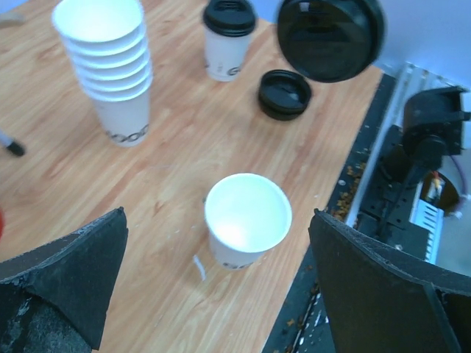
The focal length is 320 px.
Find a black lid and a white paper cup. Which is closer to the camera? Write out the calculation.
Black lid: at (229, 18), depth ≈ 49.0 cm
White paper cup: at (246, 202), depth ≈ 33.9 cm
Depths: 33.9 < 49.0
Closer: white paper cup
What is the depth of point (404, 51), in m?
0.664
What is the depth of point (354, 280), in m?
0.102
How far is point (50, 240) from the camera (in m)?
0.397
